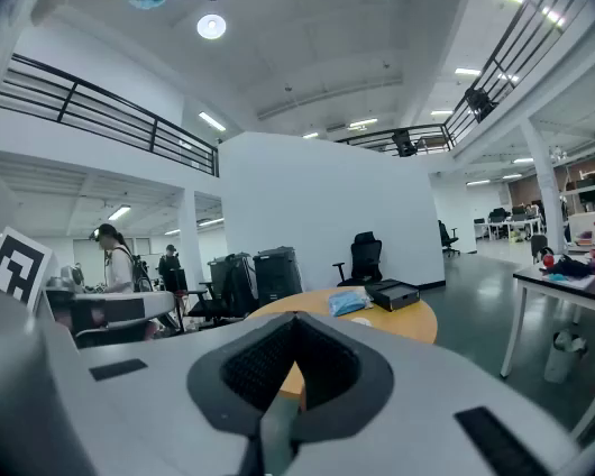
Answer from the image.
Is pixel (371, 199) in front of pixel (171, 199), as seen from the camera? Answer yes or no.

yes

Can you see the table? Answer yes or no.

yes

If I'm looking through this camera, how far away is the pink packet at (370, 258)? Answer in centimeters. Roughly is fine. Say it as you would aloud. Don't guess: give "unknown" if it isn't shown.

unknown

